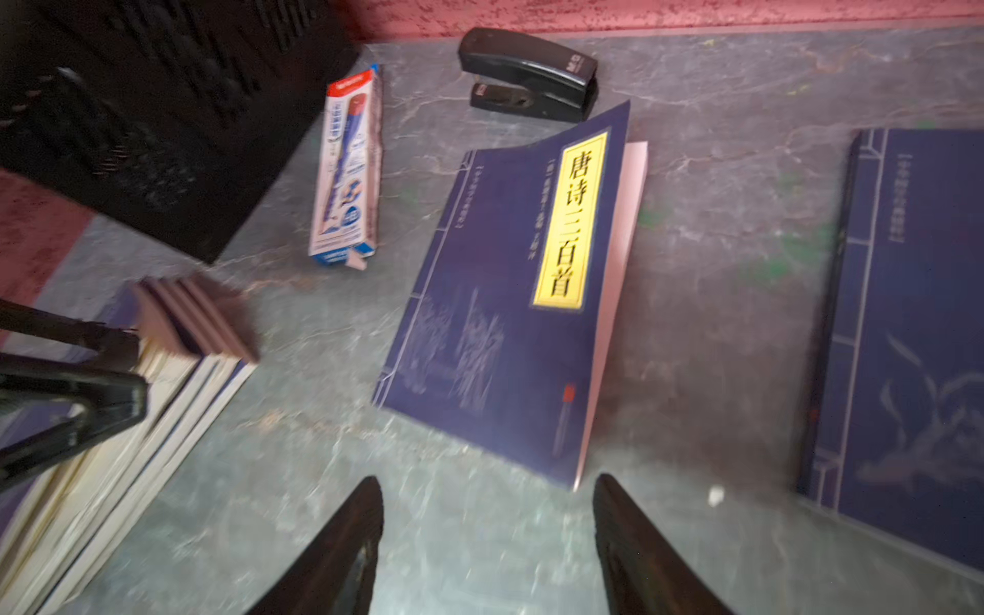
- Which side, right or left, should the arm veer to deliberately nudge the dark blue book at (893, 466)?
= right
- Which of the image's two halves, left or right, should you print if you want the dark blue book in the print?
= right
